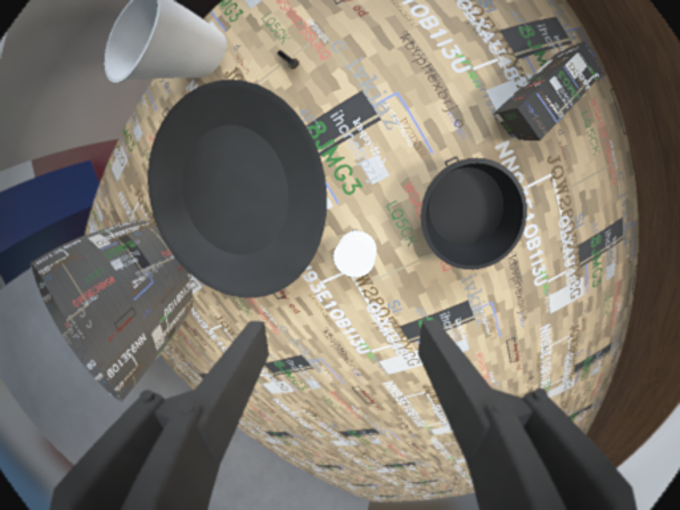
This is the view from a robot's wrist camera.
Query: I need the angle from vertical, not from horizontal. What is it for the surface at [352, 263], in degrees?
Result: 90 deg
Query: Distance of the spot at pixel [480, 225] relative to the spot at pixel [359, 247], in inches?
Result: 4.5 inches
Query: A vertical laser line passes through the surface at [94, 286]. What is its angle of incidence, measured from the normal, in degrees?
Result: 88 deg
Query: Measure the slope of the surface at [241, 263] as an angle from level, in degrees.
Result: 27 deg
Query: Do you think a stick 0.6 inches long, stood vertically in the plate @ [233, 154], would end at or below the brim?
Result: yes
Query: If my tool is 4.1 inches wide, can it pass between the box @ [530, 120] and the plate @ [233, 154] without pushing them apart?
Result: yes
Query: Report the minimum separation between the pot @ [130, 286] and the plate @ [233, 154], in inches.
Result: 0.8 inches
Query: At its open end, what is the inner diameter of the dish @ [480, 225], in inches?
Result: 3.4 inches
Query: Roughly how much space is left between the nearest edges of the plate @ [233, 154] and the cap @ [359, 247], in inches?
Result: 0.6 inches
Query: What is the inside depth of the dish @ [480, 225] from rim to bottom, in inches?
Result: 1.2 inches
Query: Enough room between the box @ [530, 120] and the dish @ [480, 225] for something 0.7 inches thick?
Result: yes
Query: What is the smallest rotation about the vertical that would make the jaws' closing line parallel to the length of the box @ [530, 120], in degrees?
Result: 48 deg
